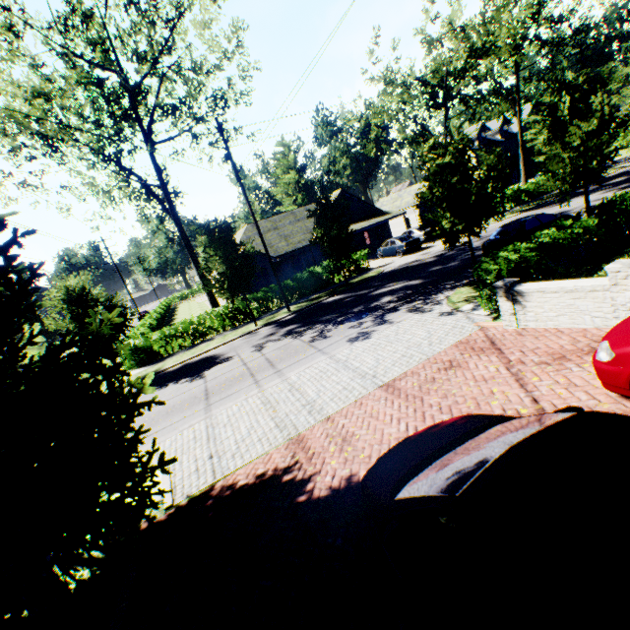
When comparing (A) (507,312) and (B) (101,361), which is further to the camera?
(A) (507,312)

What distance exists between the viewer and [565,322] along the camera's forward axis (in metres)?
7.30

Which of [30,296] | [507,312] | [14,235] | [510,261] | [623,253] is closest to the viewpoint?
[14,235]

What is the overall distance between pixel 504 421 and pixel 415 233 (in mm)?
28531

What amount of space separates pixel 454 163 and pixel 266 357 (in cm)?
1058

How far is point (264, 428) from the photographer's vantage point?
830 cm

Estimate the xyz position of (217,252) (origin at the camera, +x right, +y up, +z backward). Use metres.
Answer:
(-5.52, 3.52, -17.75)

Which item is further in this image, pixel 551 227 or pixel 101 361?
pixel 551 227

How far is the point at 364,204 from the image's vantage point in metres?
36.1

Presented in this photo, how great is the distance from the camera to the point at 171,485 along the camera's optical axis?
7.32m

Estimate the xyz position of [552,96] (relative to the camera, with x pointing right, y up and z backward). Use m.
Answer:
(11.01, 10.10, -14.59)

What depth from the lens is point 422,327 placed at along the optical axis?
11016 millimetres

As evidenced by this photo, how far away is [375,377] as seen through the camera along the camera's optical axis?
8906mm

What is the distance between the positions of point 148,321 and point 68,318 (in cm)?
1415

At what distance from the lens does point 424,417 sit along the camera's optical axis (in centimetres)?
608

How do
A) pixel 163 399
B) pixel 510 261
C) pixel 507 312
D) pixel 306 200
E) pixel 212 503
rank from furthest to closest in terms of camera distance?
pixel 306 200 > pixel 163 399 > pixel 510 261 > pixel 507 312 > pixel 212 503

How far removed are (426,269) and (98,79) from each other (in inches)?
815

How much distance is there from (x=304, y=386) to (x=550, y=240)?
8.90m

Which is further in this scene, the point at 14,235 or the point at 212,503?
the point at 212,503

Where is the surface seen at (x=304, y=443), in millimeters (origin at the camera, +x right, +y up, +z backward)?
(-231, -2872, -7043)

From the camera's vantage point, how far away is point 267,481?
6.14 m

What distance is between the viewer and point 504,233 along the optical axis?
14.9 meters

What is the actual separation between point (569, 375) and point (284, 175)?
2833 inches
